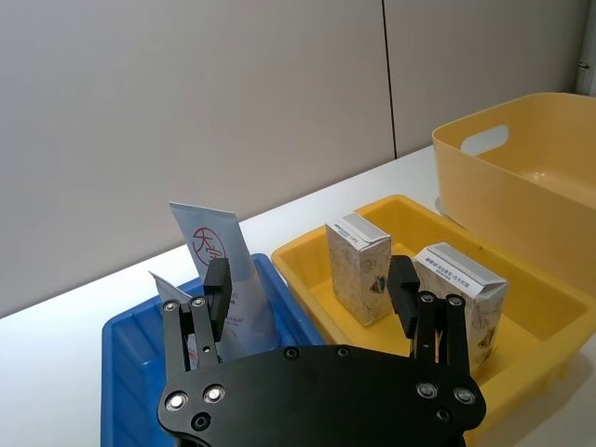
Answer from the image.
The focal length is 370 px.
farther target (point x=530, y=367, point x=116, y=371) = point x=116, y=371
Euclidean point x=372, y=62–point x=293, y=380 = 57.6cm
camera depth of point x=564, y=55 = 73.5cm
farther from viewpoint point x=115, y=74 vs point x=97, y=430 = point x=115, y=74
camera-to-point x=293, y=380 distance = 11.5cm
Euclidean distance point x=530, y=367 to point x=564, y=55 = 76.6cm
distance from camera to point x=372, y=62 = 58.6cm
